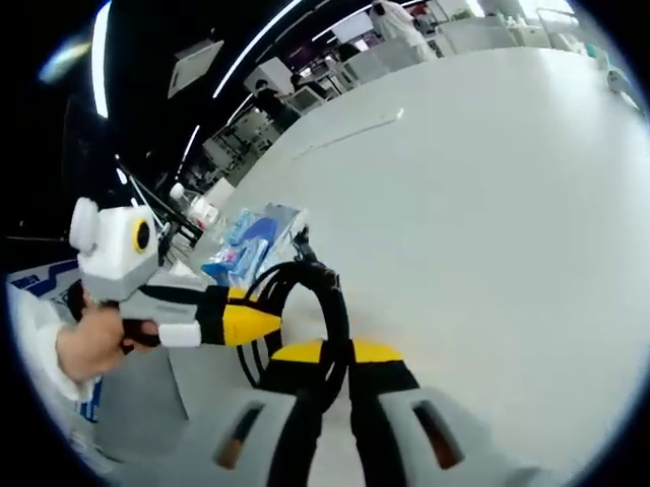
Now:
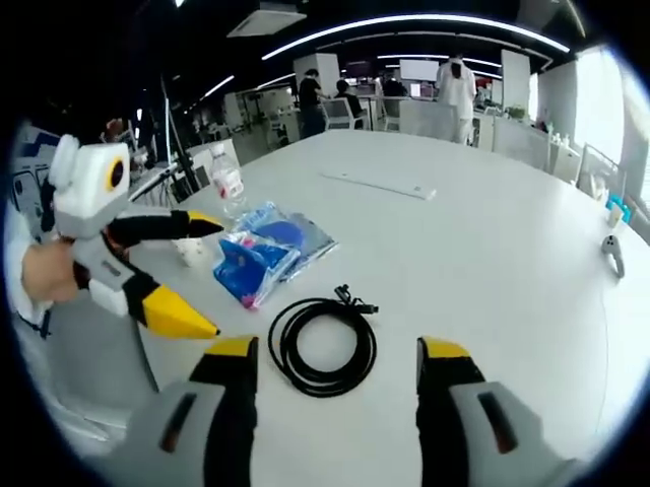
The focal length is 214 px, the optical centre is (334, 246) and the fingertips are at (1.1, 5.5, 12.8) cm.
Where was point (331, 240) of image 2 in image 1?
[296, 212]
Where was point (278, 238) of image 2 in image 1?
[253, 238]
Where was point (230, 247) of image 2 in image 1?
[212, 268]
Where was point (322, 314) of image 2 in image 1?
[293, 285]
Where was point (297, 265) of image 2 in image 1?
[267, 255]
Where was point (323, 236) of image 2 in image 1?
[291, 213]
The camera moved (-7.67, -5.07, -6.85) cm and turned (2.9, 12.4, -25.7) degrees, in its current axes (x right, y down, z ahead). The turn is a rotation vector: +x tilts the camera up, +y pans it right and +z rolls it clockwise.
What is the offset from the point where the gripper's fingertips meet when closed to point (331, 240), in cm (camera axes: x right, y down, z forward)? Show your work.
Match in image 1: (296, 212)
Lens distortion: small
Without the rotation = (296, 212) rotated by (-2.9, -12.4, 25.7) degrees = (265, 197)
Shift in x = 265 - 331 = -66 px
Pixels from centre = 265 - 334 = -69 px
Depth = (focal length * move right - pixels from centre * move ahead) / shift = (214 * (-7.67) - (-69) * (-6.85)) / (-66) = (-1641.38 - 472.65) / (-66) = -2114.03 / (-66) = 32.0 cm
Right of the camera = (x - centre x) * depth / focal length = (331 - 334) * 32.0 / 214 = -0.4 cm
Down from the camera = (y - centre y) * depth / focal length = (240 - 246) * 32.0 / 214 = -0.9 cm
Offset = (right, down, depth) - fingertips = (-0.4, -0.9, 32.0) - (1.1, 5.5, 12.8) = (-1.5, -6.4, 19.2) cm
Would the fingertips close on that exact spot? no
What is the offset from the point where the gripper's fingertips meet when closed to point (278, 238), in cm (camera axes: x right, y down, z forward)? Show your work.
Match in image 1: (253, 238)
Lens distortion: small
Without the rotation = (253, 238) rotated by (-2.9, -12.4, 25.7) degrees = (207, 199)
Shift in x = 207 - 278 = -71 px
Pixels from centre = 207 - 334 = -127 px
Depth = (focal length * move right - pixels from centre * move ahead) / shift = (214 * (-7.67) - (-127) * (-6.85)) / (-71) = (-1641.38 - 869.95) / (-71) = -2511.33 / (-71) = 35.4 cm
Right of the camera = (x - centre x) * depth / focal length = (278 - 334) * 35.4 / 214 = -9.3 cm
Down from the camera = (y - centre y) * depth / focal length = (238 - 246) * 35.4 / 214 = -1.3 cm
Offset = (right, down, depth) - fingertips = (-9.3, -1.3, 35.4) - (1.1, 5.5, 12.8) = (-10.4, -6.8, 22.6) cm
Would the fingertips close on that exact spot? no
